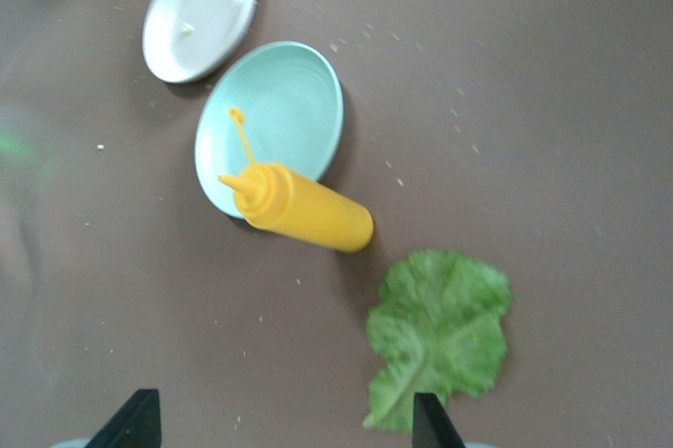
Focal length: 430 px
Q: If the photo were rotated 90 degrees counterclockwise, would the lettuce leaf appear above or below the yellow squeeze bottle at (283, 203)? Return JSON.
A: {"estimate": "above"}
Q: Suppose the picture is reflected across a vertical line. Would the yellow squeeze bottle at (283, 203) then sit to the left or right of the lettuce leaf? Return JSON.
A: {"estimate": "right"}
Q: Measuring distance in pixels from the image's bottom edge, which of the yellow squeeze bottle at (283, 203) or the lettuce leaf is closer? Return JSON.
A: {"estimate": "the lettuce leaf"}
